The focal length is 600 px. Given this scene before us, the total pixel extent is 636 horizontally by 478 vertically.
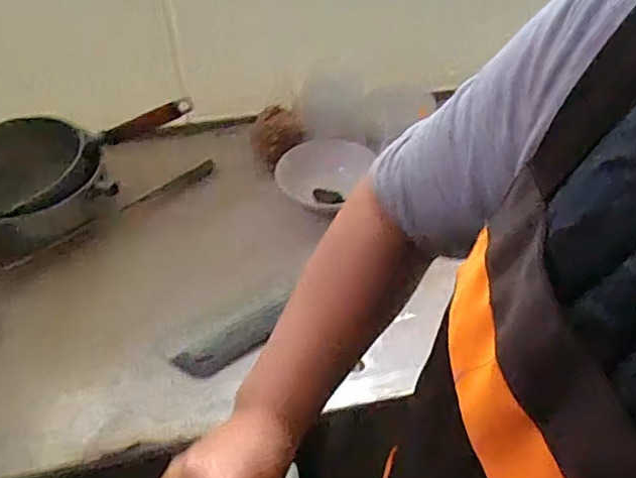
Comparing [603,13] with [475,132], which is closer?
[603,13]

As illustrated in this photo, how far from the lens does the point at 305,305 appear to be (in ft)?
1.383

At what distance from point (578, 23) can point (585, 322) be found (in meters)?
0.125

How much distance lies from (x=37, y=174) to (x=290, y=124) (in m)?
0.376

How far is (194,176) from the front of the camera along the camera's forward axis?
847mm

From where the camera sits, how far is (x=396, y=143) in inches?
16.61

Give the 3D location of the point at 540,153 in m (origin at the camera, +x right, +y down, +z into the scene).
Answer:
(0.098, -0.037, 0.264)

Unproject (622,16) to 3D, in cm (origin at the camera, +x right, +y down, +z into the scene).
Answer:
(11.8, -8.6, 23.4)

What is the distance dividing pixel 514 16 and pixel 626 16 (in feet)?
2.862

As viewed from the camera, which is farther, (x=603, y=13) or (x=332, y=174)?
(x=332, y=174)

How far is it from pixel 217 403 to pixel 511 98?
1.486 feet

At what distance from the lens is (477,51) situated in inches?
40.30

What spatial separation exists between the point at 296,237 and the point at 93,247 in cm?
27.4

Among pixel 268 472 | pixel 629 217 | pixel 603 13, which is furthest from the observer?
pixel 268 472

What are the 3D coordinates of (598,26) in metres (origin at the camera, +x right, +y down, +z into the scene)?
(0.113, -0.085, 0.242)

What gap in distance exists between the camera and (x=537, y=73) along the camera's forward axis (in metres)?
0.269

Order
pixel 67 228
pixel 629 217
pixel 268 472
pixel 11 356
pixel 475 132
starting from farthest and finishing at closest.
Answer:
pixel 67 228 > pixel 11 356 > pixel 268 472 > pixel 475 132 > pixel 629 217

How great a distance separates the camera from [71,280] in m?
0.742

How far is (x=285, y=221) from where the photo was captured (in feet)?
2.807

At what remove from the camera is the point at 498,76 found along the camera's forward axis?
0.981 feet

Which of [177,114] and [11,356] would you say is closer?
[11,356]

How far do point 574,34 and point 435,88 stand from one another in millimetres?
788

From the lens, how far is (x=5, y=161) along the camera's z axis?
2.775ft
